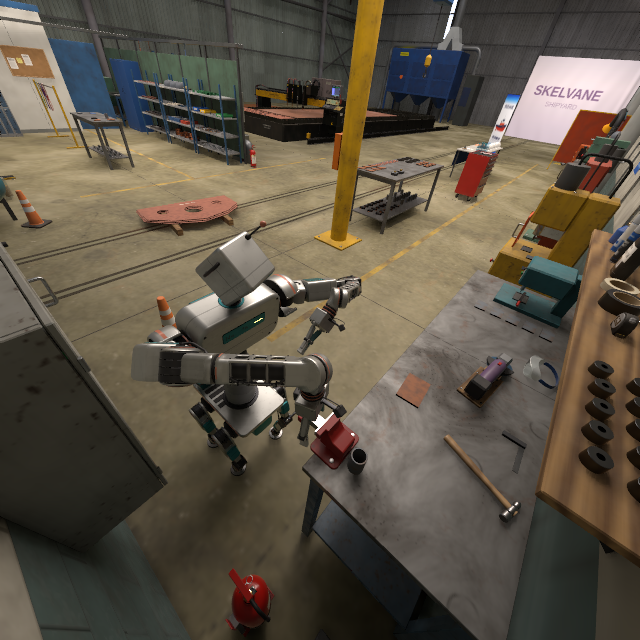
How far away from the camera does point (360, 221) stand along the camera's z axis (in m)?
5.20

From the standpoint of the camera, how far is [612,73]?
15.20m

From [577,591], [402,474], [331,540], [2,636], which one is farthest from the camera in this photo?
[331,540]

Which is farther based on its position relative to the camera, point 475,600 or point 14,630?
point 475,600

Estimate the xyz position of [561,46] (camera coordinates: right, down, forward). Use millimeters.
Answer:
(17062, -19323, 19775)

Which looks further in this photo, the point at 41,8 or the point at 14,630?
the point at 41,8

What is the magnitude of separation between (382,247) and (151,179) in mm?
5135

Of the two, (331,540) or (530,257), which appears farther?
(530,257)

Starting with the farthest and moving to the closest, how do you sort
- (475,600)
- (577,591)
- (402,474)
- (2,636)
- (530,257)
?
1. (530,257)
2. (402,474)
3. (475,600)
4. (577,591)
5. (2,636)

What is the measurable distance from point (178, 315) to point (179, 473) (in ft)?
4.18

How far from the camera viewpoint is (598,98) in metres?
15.88

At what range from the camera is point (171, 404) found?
2.11 meters

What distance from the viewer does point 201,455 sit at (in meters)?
1.86

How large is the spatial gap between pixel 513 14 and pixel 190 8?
2255.5cm

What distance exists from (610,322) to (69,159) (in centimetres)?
951.0

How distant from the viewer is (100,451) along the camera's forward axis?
2.260ft

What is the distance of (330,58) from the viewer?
25.02 metres

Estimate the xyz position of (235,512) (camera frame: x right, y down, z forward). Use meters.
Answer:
(-0.494, 1.126, 1.637)

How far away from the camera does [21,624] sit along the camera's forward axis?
0.45 m

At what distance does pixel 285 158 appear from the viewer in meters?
8.46

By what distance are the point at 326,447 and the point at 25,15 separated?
12.56 meters

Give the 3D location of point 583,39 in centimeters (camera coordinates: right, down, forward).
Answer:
(1793.6, -1909.4, 1905.3)

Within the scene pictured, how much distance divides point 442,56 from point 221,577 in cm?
2969.4
